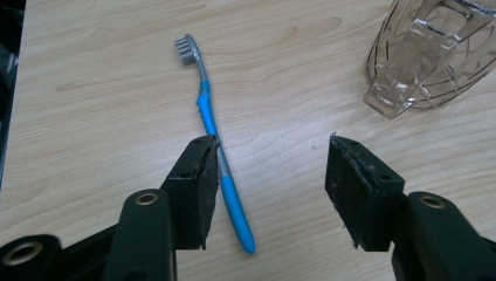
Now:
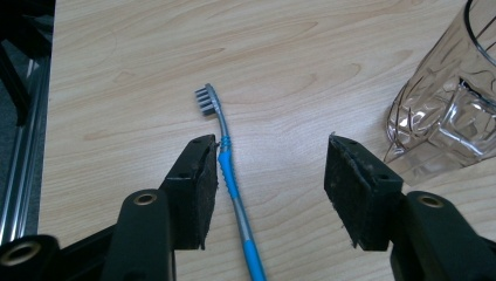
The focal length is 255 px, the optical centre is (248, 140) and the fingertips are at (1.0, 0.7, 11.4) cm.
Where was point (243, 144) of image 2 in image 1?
[224, 90]
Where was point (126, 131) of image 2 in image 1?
[102, 81]
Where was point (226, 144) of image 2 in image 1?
[205, 88]
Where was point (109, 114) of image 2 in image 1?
[84, 66]
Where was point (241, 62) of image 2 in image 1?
[222, 17]
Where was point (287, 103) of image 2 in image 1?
[268, 53]
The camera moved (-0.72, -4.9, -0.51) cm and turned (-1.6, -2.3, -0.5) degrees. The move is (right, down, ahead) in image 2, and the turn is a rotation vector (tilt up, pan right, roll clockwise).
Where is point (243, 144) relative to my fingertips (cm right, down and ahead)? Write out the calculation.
In image 1: (224, 90)
Lens distortion: small
Without the rotation = (224, 90) rotated by (1.6, 2.3, 0.5) degrees = (235, 83)
Disparity in y = 83 − 144 = -61 px
Pixels from centre = 83 − 140 = -57 px
Depth = (focal length × move down − pixels from centre × move ahead) ÷ disparity = (255 × (-4.9) − (-57) × (-0.51)) ÷ (-61) = (-1249.5 − 29.07) ÷ (-61) = -1278.57 ÷ (-61) = 21.0 cm
Right of the camera = (x − centre x) × depth ÷ focal length = (243 − 248) × 21.0 ÷ 255 = -0.4 cm
Down from the camera = (y − centre y) × depth ÷ focal length = (144 − 140) × 21.0 ÷ 255 = 0.3 cm
Offset = (right, down, depth) − fingertips = (-0.4, 0.3, 21.0) − (1.0, 0.7, 11.4) = (-1.4, -0.4, 9.6) cm
Between the fingers? no
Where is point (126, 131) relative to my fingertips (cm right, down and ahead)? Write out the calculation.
In image 1: (102, 81)
Lens distortion: small
Without the rotation = (102, 81) rotated by (1.6, 2.3, 0.5) degrees = (115, 74)
Disparity in y = 74 − 131 = -57 px
Pixels from centre = 74 − 140 = -66 px
Depth = (focal length × move down − pixels from centre × move ahead) ÷ disparity = (255 × (-4.9) − (-66) × (-0.51)) ÷ (-57) = (-1249.5 − 33.66) ÷ (-57) = -1283.16 ÷ (-57) = 22.5 cm
Right of the camera = (x − centre x) × depth ÷ focal length = (126 − 248) × 22.5 ÷ 255 = -10.8 cm
Down from the camera = (y − centre y) × depth ÷ focal length = (131 − 140) × 22.5 ÷ 255 = -0.8 cm
Offset = (right, down, depth) − fingertips = (-10.8, -0.8, 22.5) − (1.0, 0.7, 11.4) = (-11.8, -1.5, 11.1) cm
Between the fingers? no
